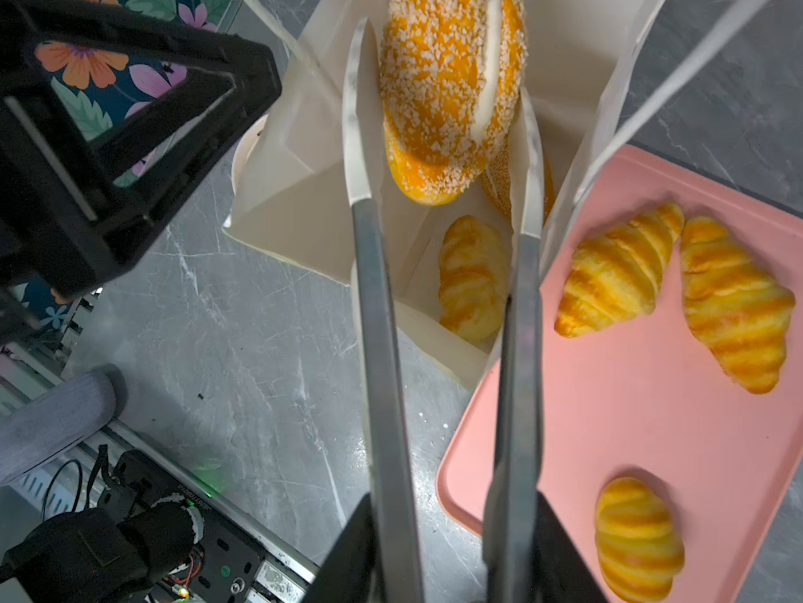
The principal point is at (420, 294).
Prompt: Estimate the camera-relative 3D coordinates of the ridged croissant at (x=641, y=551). Units: cm. Axes: x right, y up, z forward.
Response: 15.2, -19.7, 31.0

